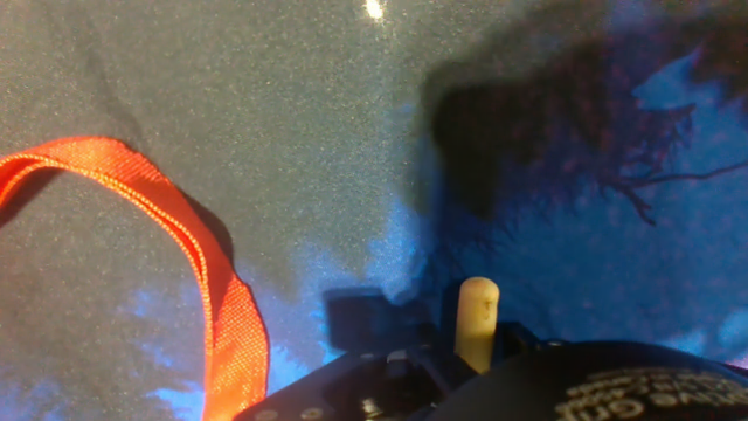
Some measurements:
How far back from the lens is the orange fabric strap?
20.1 cm
